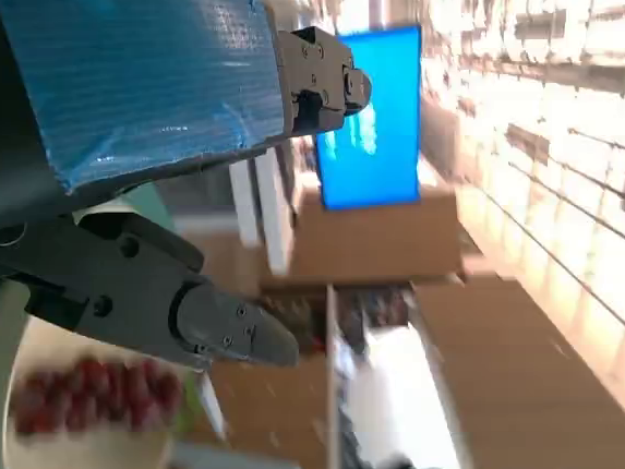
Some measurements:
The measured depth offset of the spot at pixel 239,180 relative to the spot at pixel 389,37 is 18 centimeters.
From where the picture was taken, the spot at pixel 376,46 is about 113 centimeters away.
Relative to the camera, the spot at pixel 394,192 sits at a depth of 132 centimeters.
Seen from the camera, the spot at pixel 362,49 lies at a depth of 114 centimeters.
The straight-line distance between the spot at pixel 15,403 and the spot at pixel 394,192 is 116 centimeters.
